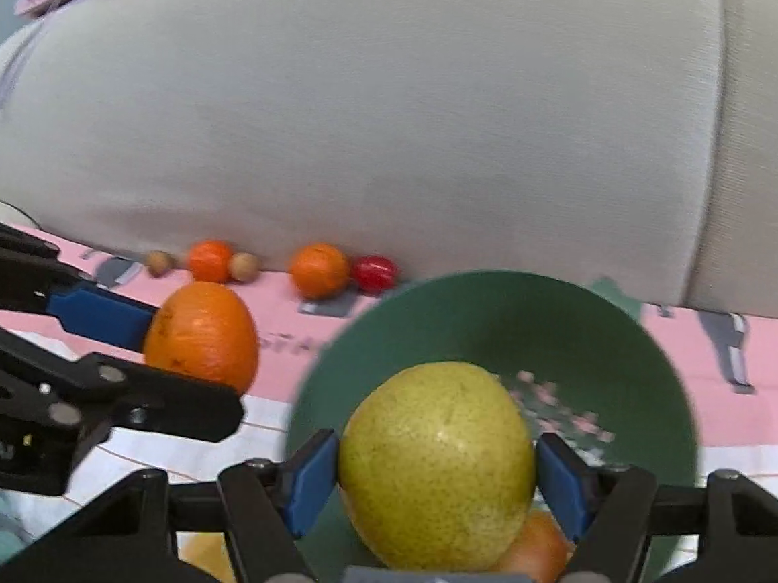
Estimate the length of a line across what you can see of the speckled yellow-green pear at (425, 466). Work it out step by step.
True span ~ 5.2 cm
Edges: (338, 466), (536, 466)
Span in pixels = 536 - 338 = 198 px
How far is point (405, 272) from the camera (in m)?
0.404
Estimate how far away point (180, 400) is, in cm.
12.5
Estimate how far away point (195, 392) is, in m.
0.129
